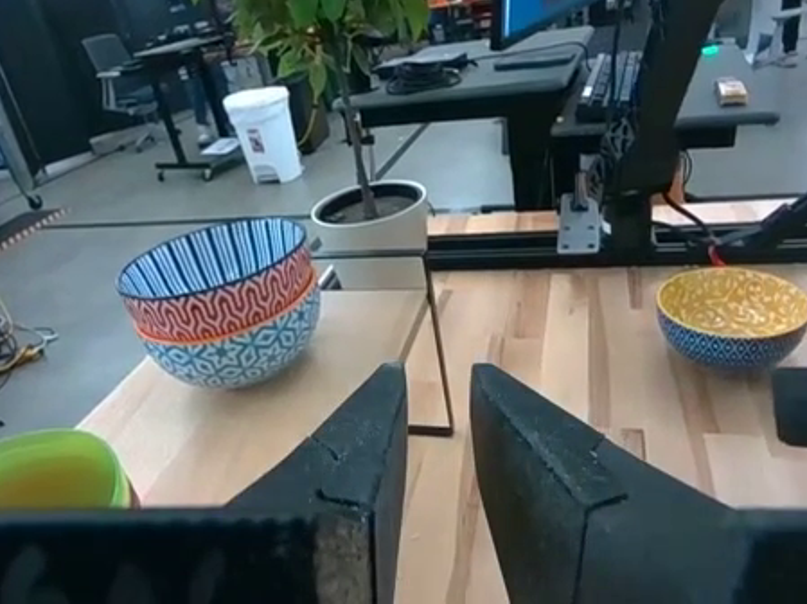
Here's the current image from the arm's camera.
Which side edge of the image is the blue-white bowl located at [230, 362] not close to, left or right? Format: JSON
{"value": "right"}
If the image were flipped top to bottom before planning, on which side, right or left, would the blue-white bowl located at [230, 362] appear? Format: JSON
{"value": "left"}
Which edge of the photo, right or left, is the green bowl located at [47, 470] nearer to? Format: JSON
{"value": "left"}
